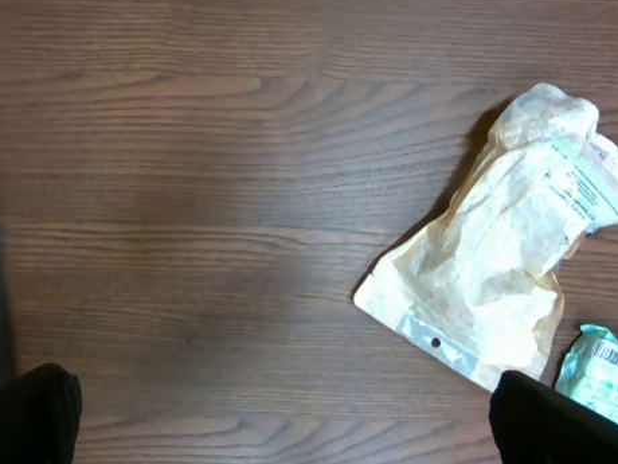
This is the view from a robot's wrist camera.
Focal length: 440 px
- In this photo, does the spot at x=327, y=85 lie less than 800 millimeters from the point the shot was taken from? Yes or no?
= yes
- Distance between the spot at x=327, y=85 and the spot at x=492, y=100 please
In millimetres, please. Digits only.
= 139
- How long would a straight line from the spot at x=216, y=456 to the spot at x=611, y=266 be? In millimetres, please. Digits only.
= 373
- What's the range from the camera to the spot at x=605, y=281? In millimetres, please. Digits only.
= 386
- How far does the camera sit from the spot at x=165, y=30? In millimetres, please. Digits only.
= 352
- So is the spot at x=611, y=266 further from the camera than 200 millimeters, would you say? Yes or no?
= yes
